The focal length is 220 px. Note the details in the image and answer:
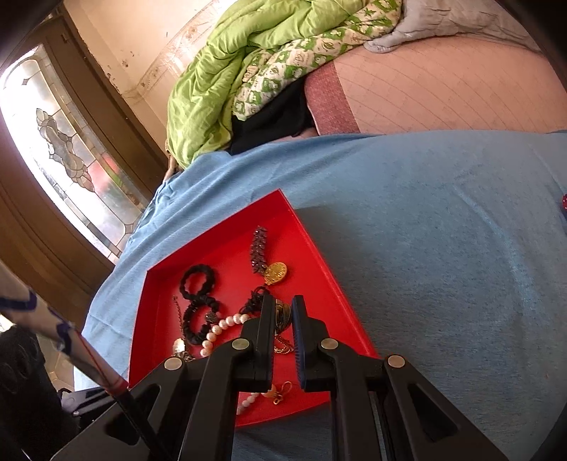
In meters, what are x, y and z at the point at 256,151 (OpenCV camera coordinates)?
(-0.049, -0.193, 0.422)

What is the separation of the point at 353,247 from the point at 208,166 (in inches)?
18.33

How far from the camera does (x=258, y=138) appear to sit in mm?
502

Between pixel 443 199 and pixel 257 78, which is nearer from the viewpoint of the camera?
pixel 443 199

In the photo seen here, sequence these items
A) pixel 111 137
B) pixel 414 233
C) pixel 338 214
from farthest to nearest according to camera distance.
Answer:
pixel 111 137 > pixel 338 214 > pixel 414 233

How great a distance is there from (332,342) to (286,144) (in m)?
0.409

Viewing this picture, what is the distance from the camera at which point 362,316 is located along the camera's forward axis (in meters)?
0.153

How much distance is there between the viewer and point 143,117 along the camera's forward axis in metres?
0.821

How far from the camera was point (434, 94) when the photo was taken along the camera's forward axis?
0.246 meters

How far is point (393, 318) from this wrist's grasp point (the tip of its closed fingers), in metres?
0.086

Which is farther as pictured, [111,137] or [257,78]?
[111,137]

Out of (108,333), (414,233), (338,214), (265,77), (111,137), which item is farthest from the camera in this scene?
(111,137)

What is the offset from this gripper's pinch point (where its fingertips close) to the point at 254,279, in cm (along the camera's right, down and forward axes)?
(-2.8, 0.1, 9.9)

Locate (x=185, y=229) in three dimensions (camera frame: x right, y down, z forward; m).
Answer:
(-0.171, -0.027, 0.370)

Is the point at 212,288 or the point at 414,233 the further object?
the point at 212,288

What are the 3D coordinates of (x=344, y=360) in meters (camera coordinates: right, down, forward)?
(0.024, 0.042, 0.069)

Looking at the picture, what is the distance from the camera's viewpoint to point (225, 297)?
0.228m

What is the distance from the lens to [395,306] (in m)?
0.144

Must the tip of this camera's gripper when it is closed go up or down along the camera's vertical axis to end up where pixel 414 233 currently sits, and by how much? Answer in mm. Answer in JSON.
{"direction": "up", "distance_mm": 47}

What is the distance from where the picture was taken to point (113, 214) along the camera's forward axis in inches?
30.63

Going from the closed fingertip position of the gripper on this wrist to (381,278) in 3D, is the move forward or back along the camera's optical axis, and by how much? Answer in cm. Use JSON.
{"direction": "forward", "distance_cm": 3.6}

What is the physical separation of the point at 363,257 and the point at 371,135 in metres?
0.296

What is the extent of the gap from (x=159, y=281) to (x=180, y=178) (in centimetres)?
37.2

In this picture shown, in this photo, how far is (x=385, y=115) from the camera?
1.065ft

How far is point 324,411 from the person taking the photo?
114mm

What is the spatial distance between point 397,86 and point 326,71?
0.147 meters

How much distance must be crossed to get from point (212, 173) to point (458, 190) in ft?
1.443
